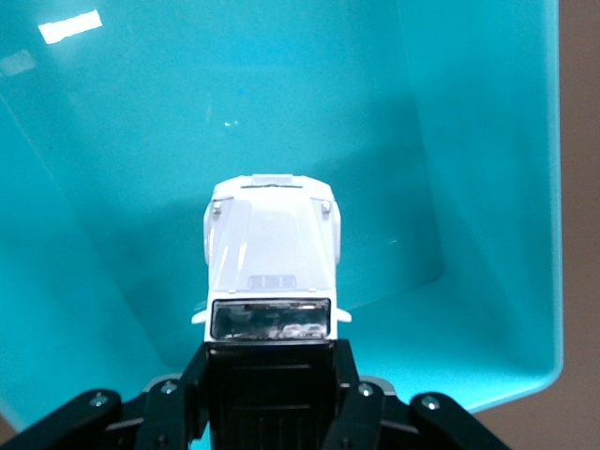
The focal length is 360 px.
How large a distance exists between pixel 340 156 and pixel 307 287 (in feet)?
0.404

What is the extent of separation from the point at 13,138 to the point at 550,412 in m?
0.487

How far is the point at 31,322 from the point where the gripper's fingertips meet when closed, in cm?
11.6

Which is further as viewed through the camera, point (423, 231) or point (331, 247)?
point (423, 231)

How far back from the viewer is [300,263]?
134 mm

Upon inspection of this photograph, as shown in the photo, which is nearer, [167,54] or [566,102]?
[167,54]

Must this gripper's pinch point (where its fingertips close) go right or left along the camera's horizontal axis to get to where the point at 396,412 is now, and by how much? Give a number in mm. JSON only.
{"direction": "right", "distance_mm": 40}

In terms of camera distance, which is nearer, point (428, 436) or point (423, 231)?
point (428, 436)

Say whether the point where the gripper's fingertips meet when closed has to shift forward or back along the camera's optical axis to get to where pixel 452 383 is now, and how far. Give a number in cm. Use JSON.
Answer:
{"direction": "forward", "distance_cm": 3.9}

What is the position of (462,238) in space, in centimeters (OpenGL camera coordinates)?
(10.3, -0.8, -23.3)

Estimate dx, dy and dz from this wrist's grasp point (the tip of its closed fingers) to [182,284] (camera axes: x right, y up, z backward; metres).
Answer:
(-0.072, 0.020, -0.086)

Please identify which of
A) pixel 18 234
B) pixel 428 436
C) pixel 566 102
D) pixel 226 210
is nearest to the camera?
pixel 428 436

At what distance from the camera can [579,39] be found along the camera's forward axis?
0.223 m

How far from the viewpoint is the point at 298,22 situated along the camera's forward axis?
20.2cm

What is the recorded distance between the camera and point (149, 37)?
195 millimetres

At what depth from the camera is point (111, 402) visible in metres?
0.107

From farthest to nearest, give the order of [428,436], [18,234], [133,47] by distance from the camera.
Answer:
1. [133,47]
2. [18,234]
3. [428,436]

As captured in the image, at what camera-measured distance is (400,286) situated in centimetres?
27.6

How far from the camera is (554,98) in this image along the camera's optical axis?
0.449 feet

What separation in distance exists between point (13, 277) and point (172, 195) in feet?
0.301

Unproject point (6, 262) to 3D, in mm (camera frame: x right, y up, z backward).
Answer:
(-135, -16, -163)

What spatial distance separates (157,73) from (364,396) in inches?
7.60

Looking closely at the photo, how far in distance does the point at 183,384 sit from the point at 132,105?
159 millimetres

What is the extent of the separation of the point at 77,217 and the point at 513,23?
246 mm

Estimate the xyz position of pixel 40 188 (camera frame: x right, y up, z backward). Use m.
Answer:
(-0.145, 0.021, -0.199)

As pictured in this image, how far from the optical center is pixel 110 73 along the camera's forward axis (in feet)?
0.651

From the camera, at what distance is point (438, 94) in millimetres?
204
